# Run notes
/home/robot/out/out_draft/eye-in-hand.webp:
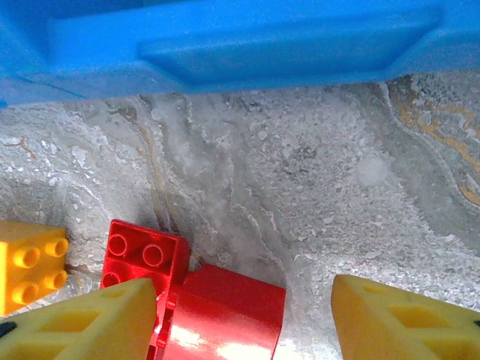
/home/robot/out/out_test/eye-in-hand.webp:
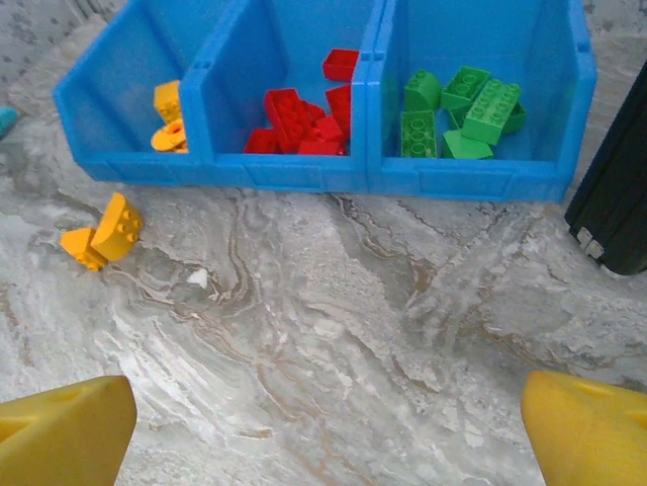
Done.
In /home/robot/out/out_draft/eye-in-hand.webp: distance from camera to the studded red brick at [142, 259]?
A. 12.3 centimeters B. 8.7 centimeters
A.
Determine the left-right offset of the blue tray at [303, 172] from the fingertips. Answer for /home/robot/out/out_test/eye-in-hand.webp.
1.8 centimeters to the left
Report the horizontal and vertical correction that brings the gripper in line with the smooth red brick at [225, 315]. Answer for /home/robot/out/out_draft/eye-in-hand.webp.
0.6 centimeters to the left, 1.3 centimeters down
